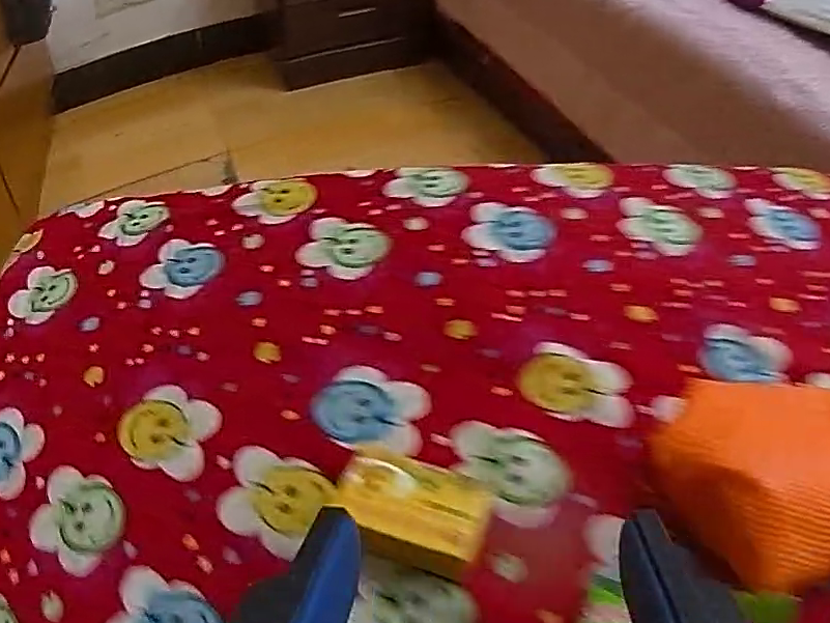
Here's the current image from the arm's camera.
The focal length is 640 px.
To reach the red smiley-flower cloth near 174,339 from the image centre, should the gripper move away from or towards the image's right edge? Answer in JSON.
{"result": "away from"}
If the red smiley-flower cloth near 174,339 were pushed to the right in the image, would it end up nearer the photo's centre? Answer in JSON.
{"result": "yes"}
